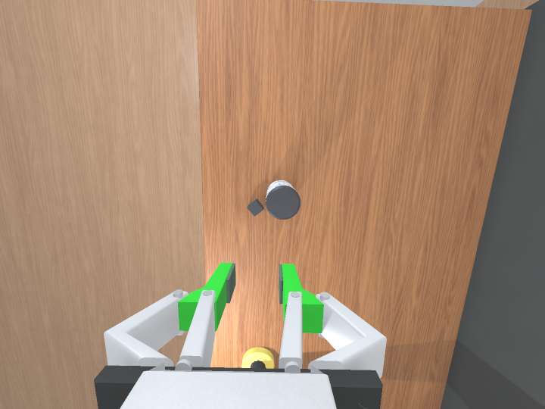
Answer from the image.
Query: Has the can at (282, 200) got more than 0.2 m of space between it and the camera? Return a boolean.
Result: true
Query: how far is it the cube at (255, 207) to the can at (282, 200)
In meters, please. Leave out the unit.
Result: 0.12
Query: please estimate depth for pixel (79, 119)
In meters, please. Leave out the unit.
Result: 1.29
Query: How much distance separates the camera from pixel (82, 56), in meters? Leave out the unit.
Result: 1.23
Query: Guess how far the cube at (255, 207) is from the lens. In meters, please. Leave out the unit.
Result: 0.51
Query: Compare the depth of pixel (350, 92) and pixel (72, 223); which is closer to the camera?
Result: pixel (350, 92)
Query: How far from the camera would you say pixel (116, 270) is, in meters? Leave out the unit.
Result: 1.48
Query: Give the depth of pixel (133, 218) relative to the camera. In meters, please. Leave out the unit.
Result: 1.41
